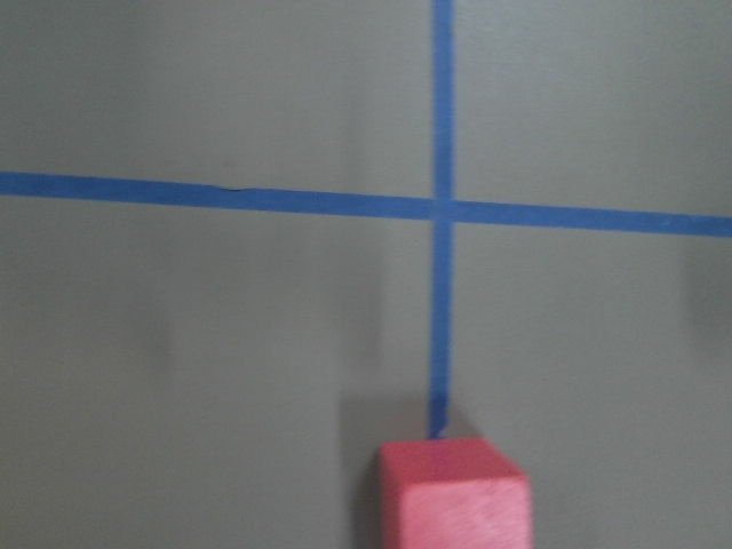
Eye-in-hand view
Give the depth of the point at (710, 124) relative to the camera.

roughly 23.6 cm

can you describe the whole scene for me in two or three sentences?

a plain grey surface has two strips of blue tape crossing each other on it. a pinkish-red block sits at the bottom edge of the picture, partly cut off, next to the end of the visible vertical strip. the image is a bit blurry and there are some soft shadows on the surface.

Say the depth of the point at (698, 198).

roughly 23.6 cm

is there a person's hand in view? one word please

no

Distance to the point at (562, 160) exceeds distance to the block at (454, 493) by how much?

roughly 5.4 cm

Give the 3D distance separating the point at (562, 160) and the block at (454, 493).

roughly 14.5 cm

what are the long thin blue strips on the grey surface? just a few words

strips of blue tape

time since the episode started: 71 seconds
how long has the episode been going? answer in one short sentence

it's been going for 71 seconds.

